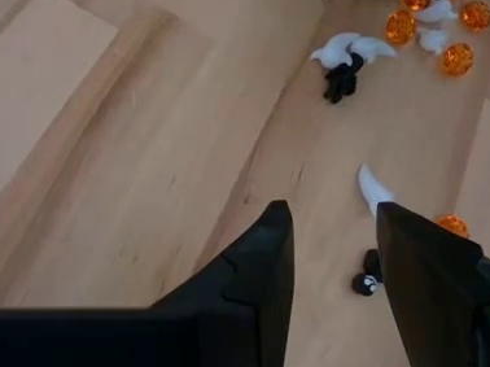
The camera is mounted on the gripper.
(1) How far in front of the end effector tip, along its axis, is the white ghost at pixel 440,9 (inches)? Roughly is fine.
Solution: 9 inches
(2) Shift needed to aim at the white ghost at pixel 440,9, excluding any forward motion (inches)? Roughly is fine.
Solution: right by 4 inches and up by 2 inches
